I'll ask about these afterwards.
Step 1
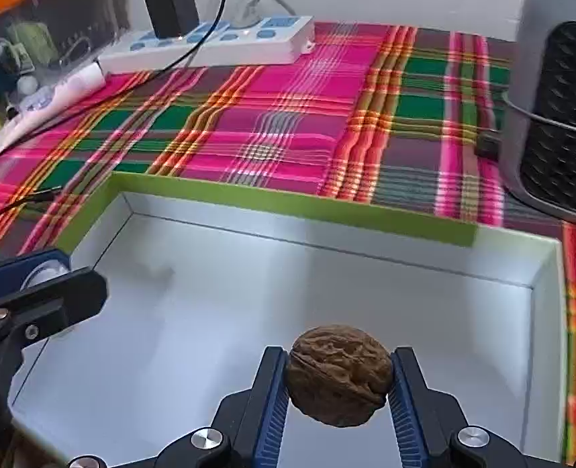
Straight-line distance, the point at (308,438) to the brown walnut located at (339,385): 6.2 centimeters.
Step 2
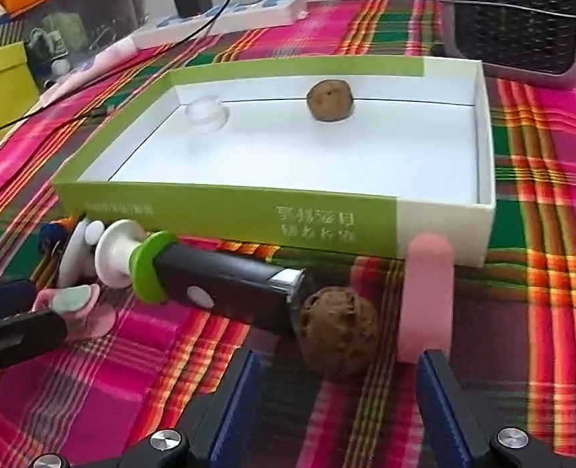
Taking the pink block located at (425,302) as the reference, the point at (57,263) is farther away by 9.3 centimeters.
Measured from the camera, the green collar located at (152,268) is 17.1 centimeters away.
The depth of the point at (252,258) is 16.0 centimeters.
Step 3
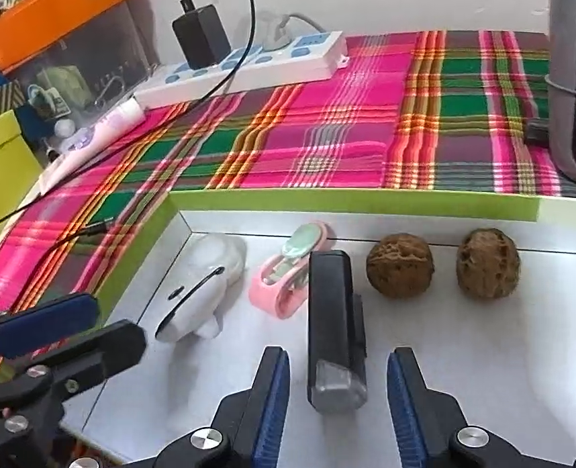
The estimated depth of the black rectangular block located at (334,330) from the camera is 15.1 centimeters.
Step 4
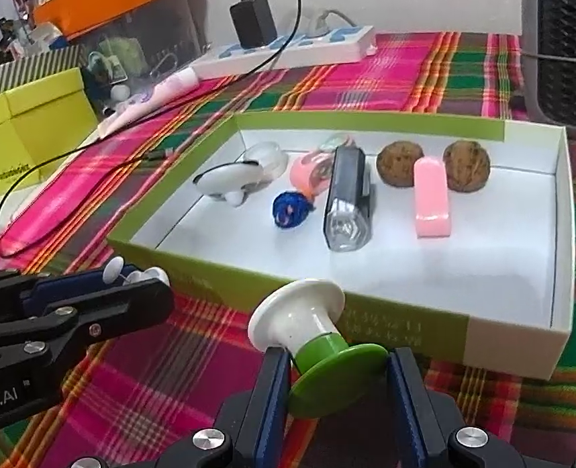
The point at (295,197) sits 23.9 centimeters from the camera.
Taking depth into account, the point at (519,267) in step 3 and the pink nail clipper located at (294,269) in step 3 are 10.0 centimeters apart.
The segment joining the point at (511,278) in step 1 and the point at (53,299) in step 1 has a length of 19.4 centimeters.
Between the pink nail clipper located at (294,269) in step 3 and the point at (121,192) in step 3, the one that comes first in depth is the pink nail clipper located at (294,269) in step 3.
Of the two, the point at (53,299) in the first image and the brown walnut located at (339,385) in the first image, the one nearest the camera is the brown walnut located at (339,385) in the first image.
